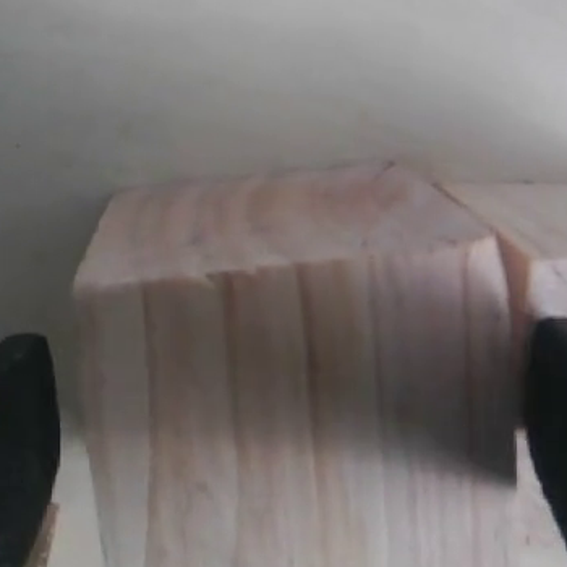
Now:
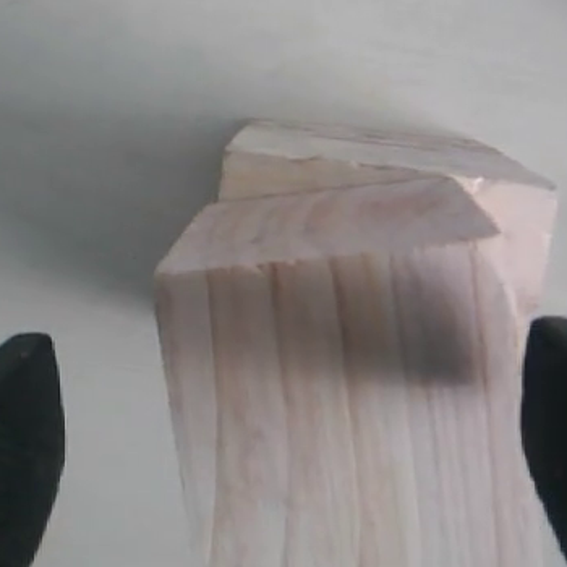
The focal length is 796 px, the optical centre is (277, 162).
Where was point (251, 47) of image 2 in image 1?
out of view
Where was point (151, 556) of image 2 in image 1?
out of view
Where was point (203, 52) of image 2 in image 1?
out of view
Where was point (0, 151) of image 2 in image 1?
out of view
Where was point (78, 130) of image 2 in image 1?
out of view
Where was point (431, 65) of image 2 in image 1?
out of view
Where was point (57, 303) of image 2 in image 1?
out of view
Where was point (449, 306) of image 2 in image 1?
moved
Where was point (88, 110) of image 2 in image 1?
out of view
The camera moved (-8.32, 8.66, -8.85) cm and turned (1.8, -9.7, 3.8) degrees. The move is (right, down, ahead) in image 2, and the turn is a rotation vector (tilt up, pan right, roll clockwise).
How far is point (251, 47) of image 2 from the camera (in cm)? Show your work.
In image 1: out of view, so can't triangulate
Estimated depth ~ 26.3 cm
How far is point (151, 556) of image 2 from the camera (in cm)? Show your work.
In image 1: out of view, so can't triangulate
Estimated depth ~ 29.4 cm
